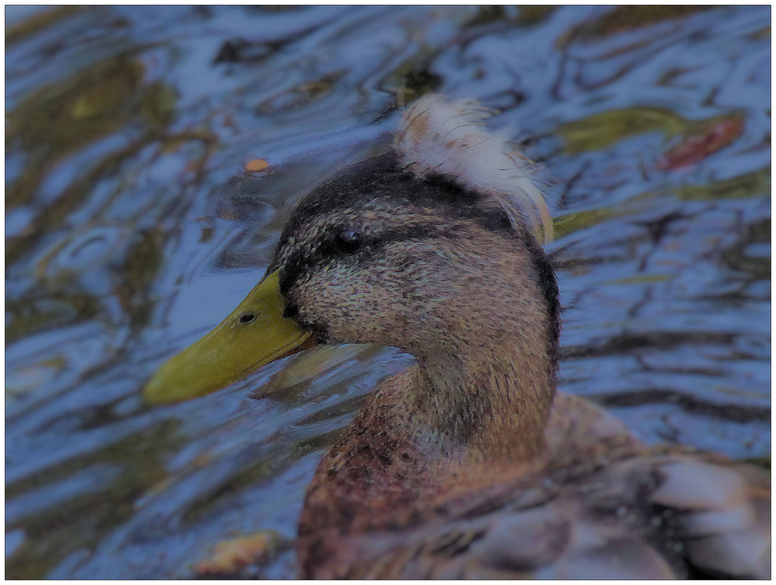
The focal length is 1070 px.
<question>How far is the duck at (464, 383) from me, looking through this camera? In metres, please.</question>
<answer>0.317 m from the camera.</answer>
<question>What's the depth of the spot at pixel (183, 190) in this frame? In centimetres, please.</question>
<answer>33.6 cm from the camera.</answer>
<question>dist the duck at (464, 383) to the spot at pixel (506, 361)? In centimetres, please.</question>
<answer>Roughly 1.4 cm.</answer>
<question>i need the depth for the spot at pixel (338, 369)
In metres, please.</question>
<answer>Roughly 0.326 m.</answer>
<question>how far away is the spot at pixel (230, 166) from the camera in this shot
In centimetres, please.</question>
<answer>About 33.0 cm from the camera.</answer>
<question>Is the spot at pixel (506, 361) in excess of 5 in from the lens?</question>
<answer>Yep</answer>
